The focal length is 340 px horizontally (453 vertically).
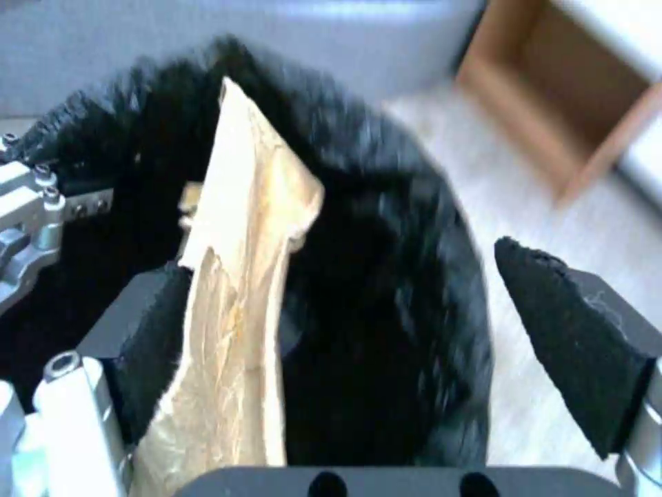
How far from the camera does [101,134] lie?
0.520 ft

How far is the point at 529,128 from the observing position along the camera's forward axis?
2.800 feet

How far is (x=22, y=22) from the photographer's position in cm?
45.2

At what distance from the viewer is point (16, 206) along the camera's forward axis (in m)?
0.120

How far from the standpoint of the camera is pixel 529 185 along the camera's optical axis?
2.711 ft

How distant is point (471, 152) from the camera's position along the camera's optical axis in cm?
82.6

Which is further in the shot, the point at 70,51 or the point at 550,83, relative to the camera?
the point at 550,83

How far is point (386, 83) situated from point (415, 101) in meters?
0.124

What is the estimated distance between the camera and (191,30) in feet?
1.765

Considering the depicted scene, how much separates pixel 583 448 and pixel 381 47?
0.655 m

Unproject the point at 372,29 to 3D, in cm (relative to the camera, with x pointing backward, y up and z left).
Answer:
(-67.2, 33.3, -8.2)

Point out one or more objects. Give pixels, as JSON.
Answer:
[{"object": "gold-brown wrapper", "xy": [242, 311]}]

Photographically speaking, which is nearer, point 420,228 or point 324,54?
point 420,228

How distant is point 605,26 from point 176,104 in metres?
0.871

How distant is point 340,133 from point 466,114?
2.701 ft

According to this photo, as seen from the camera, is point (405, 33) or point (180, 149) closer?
point (180, 149)

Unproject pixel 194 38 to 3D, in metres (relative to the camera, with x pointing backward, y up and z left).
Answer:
(-0.543, 0.259, 0.224)

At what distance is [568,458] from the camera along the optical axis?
50.1cm
